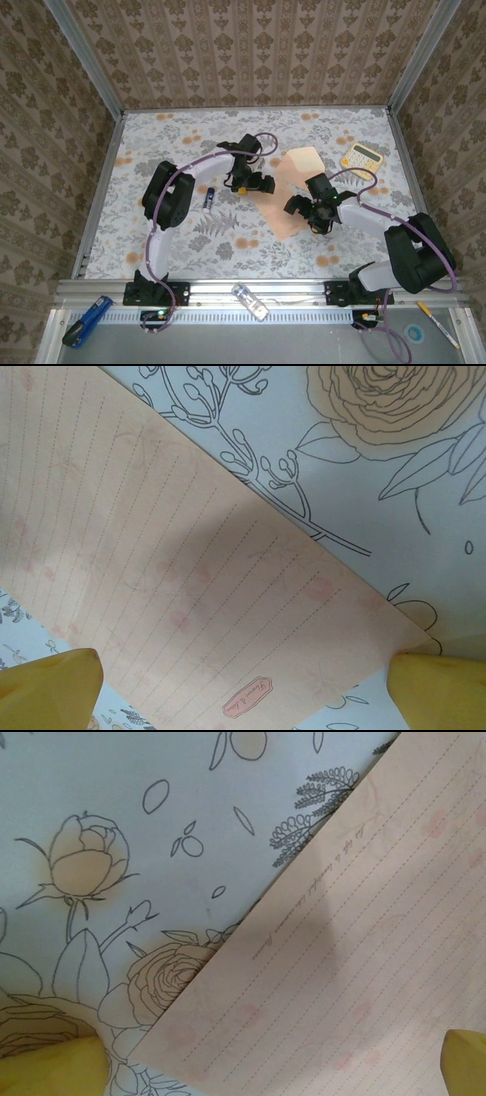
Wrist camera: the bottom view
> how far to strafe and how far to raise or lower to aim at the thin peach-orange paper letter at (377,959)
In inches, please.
Correction is 1.5 inches to the right and 0.3 inches up.
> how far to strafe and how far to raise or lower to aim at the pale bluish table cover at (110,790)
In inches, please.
Correction is 1.4 inches to the left and 2.6 inches up.
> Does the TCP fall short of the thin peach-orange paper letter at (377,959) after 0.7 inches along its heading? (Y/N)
Y
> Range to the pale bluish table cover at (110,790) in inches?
2.9 inches from the camera.
